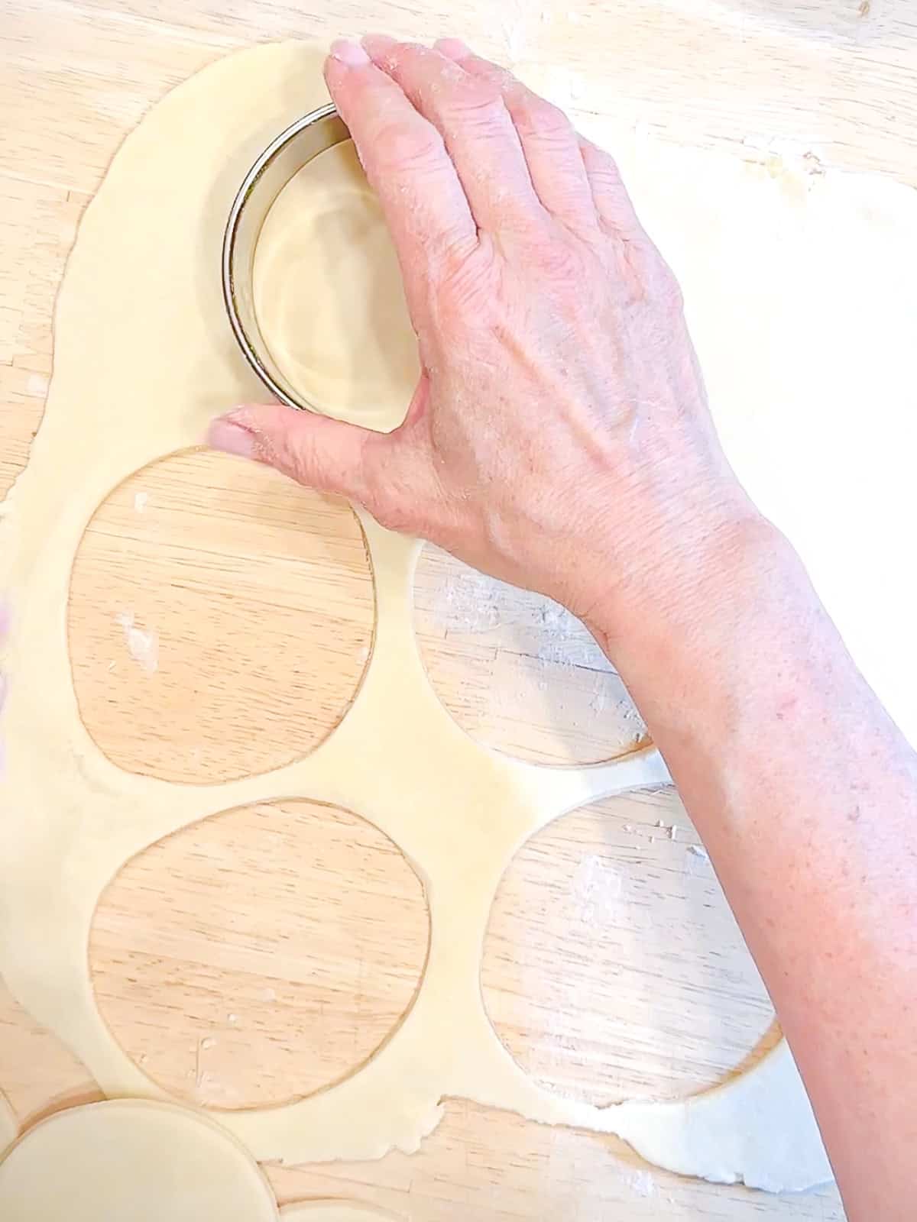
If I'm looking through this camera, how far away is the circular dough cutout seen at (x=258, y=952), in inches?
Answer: That's 17.4 inches.
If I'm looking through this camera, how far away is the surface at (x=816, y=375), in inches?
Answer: That's 18.0 inches.
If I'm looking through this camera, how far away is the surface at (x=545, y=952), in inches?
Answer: That's 17.6 inches.
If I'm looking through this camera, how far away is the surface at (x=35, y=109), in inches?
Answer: That's 18.3 inches.
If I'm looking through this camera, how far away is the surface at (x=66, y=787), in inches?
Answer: That's 17.4 inches.
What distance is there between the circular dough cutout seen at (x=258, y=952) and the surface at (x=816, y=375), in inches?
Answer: My estimate is 9.0 inches.
